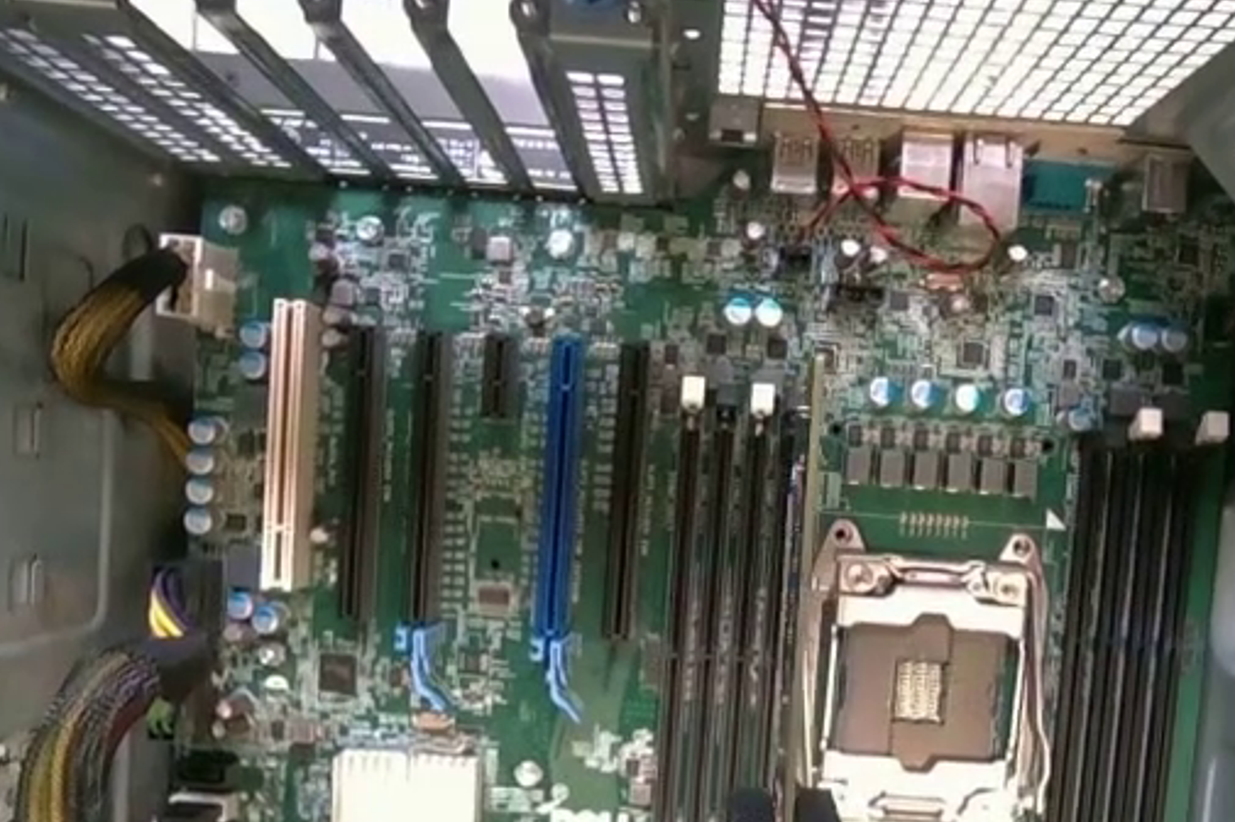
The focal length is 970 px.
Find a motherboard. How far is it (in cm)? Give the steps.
Pixel: (602, 519)
Endpoints: (224, 608), (1207, 583)
Size in the image = sqrt((1207 - 224)**2 + (608 - 583)**2) = 983 px
Actual size ~ 30.3 cm
Depth = focal length * actual size / size in the image = 970 * 30.3 / 983 = 29.9 cm
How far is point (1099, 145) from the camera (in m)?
0.268
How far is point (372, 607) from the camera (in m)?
0.296
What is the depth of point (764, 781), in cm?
30.0
